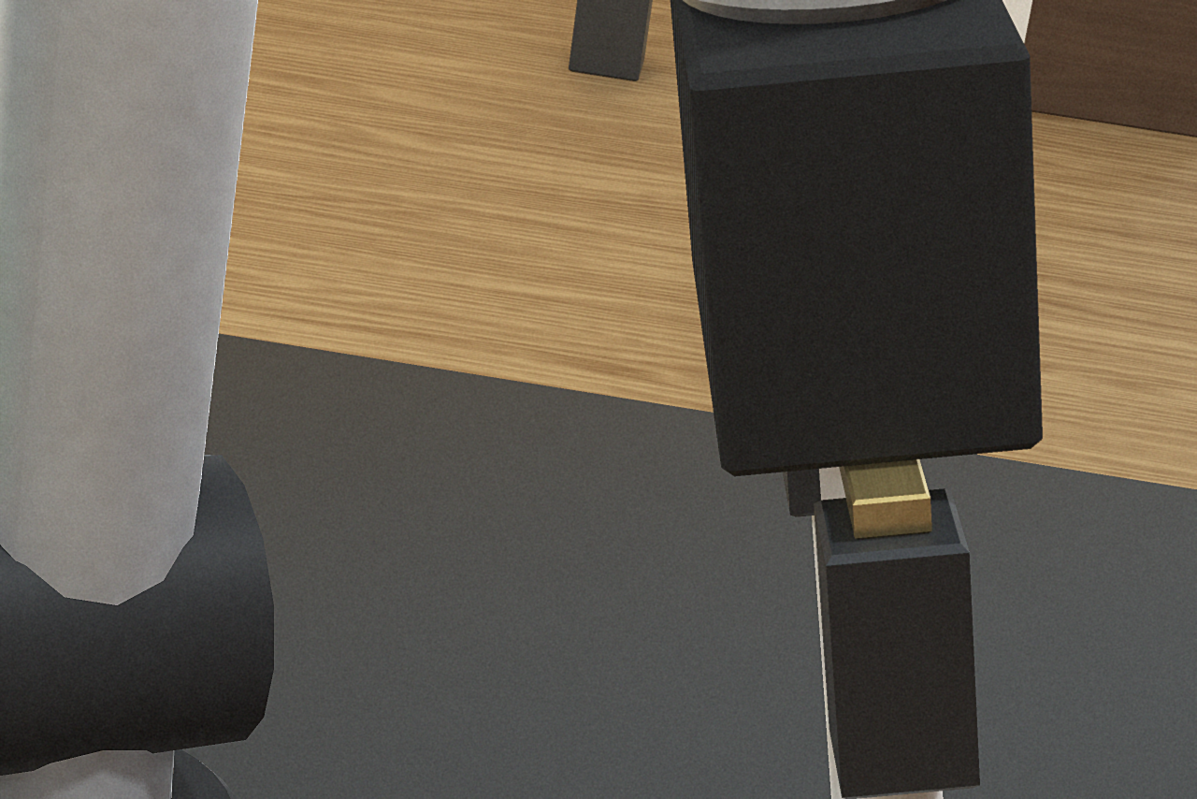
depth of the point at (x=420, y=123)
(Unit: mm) 3651 mm
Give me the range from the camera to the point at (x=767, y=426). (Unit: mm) 412 mm
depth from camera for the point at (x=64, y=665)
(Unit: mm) 870 mm
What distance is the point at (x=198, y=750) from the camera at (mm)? 1051 mm
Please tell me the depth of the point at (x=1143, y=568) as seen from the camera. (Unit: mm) 1266 mm
